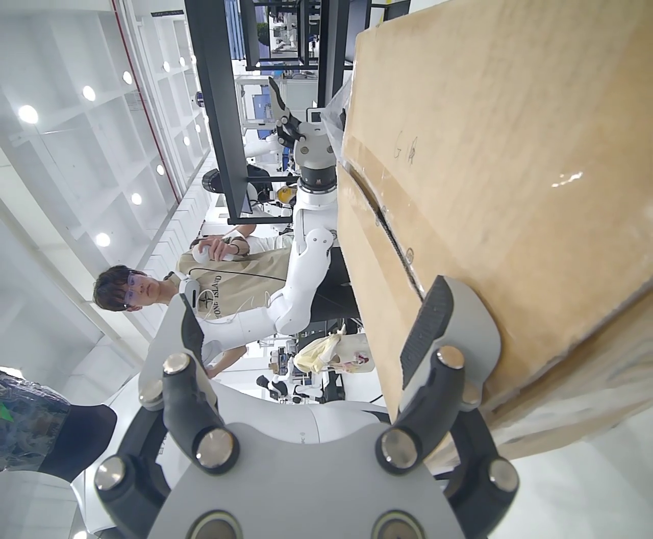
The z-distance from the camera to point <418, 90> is 0.125 m.
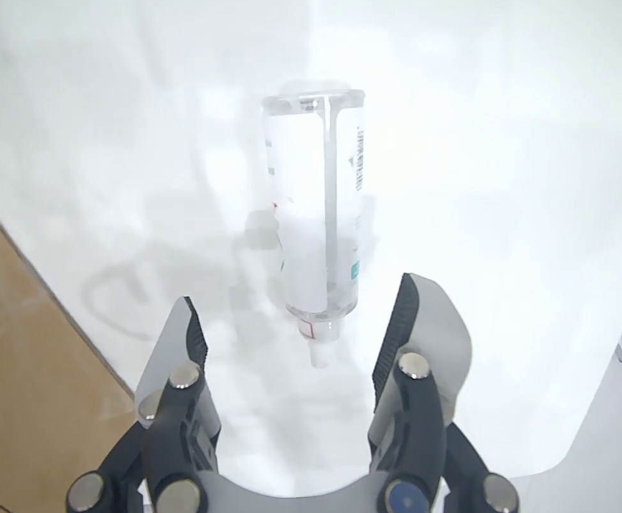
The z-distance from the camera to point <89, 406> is 0.191 m.
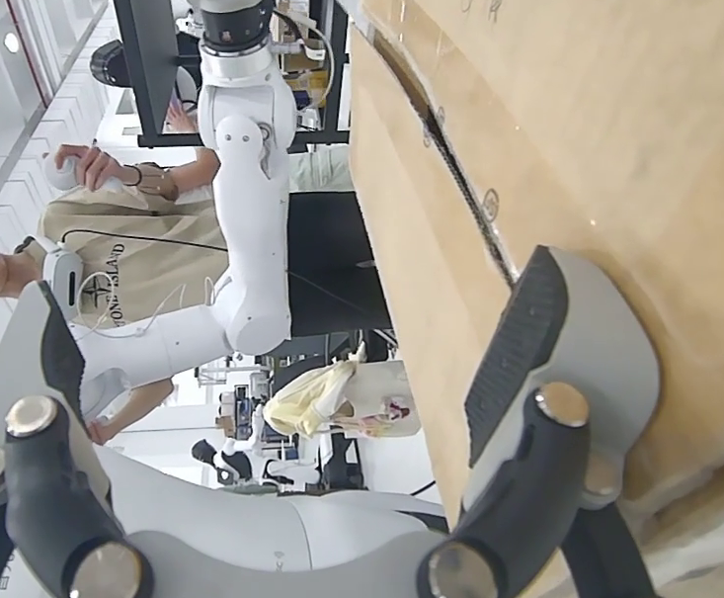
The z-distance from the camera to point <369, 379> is 1.493 m.
